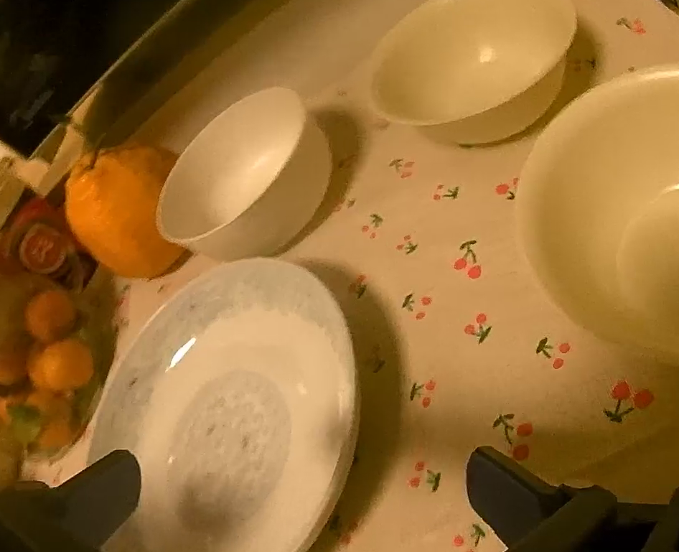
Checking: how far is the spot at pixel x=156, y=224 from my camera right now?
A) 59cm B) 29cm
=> B
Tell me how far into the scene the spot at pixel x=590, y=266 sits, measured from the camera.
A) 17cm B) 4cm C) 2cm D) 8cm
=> A
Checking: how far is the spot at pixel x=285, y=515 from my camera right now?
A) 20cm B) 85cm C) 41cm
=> A
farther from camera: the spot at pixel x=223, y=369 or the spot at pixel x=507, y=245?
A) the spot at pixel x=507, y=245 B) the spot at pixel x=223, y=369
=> B
